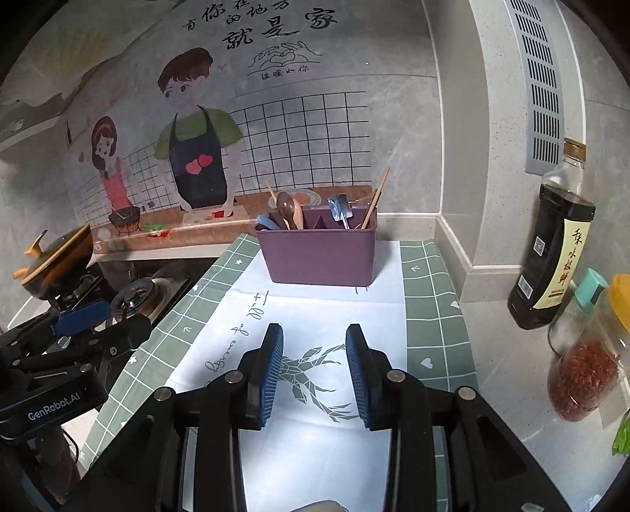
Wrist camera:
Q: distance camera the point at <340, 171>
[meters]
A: ~0.454 meters
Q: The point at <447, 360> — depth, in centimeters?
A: ~24.1 centimeters
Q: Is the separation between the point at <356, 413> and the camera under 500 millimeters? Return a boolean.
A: true
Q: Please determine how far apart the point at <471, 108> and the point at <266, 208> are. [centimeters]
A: ~45.2 centimeters
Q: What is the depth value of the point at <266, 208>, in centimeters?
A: ~53.1 centimeters
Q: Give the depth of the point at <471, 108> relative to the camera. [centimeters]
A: ~22.7 centimeters
